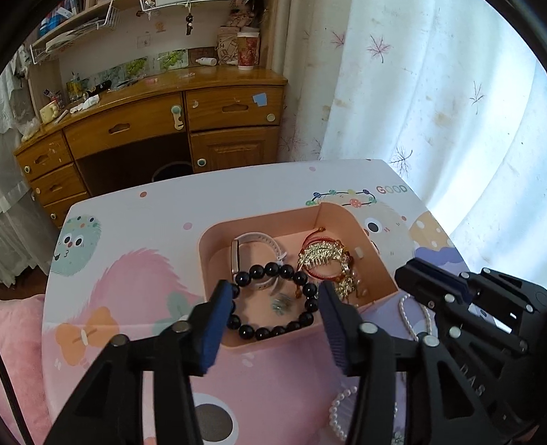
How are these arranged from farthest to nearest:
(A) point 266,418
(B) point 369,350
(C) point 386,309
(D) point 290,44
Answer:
(D) point 290,44 → (C) point 386,309 → (A) point 266,418 → (B) point 369,350

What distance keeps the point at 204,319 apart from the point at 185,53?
49.44 inches

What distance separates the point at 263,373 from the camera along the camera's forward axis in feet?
0.553

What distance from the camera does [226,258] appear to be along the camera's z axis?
0.241m

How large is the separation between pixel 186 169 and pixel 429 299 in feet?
3.784

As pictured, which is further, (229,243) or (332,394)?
(229,243)

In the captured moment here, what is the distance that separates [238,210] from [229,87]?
1.728ft

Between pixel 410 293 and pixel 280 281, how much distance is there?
139mm

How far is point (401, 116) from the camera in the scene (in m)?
0.363

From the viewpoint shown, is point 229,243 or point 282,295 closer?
point 282,295

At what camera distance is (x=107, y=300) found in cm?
19.0

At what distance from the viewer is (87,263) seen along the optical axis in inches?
8.47

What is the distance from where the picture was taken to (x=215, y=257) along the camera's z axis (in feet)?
0.781

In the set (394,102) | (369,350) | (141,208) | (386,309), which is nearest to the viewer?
(369,350)

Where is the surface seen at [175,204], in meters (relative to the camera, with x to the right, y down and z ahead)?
(-0.144, -0.028, 0.299)

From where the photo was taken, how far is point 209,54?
2.800 ft

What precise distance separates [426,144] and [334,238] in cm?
26.5

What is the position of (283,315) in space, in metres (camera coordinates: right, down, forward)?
(0.010, 0.094, 0.208)

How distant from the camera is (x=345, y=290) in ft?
0.732

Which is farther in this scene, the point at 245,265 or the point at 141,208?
the point at 141,208

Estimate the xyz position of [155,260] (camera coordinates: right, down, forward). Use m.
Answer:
(-0.144, 0.045, 0.236)

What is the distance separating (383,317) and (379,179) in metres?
0.278

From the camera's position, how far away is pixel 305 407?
147 millimetres
